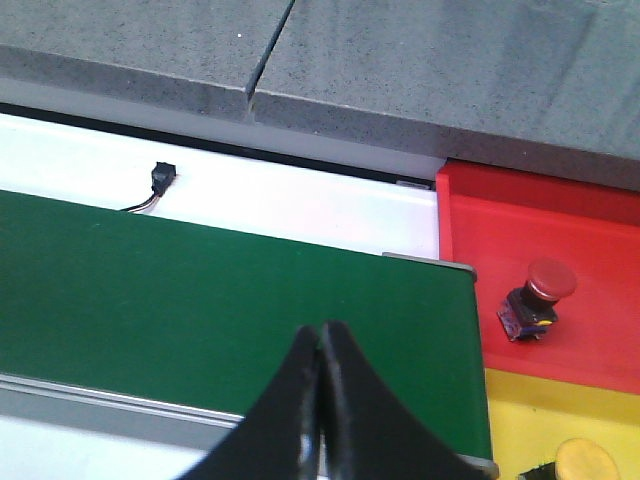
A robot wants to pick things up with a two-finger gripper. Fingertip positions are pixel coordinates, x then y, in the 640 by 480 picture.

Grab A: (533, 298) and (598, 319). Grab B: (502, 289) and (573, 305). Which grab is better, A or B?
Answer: B

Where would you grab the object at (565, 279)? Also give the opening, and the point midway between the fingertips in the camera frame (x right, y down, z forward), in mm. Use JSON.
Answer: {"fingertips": [[506, 277], [570, 319]], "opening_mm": 59, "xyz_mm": [186, 58, 419]}

